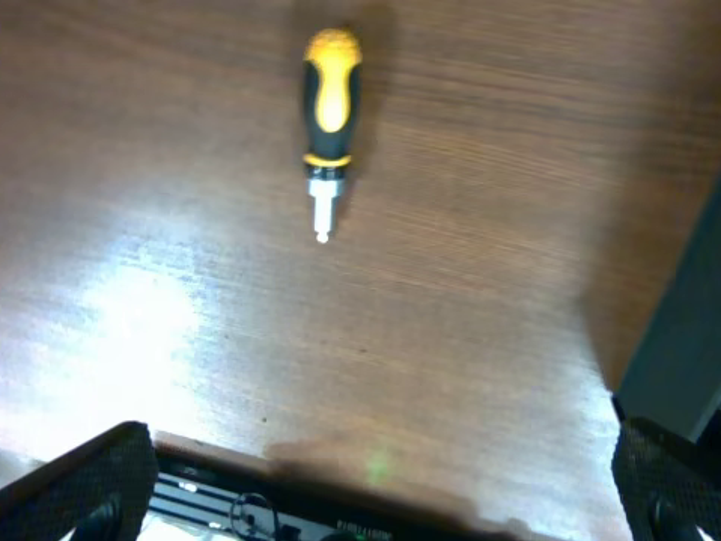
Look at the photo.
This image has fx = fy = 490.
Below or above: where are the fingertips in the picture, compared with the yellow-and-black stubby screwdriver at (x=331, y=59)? below
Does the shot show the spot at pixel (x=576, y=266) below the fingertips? no
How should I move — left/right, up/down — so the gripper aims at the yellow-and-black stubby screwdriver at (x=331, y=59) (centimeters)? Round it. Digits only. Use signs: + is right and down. [-3, -6]
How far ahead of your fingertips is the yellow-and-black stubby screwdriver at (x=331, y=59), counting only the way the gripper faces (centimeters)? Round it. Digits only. 19
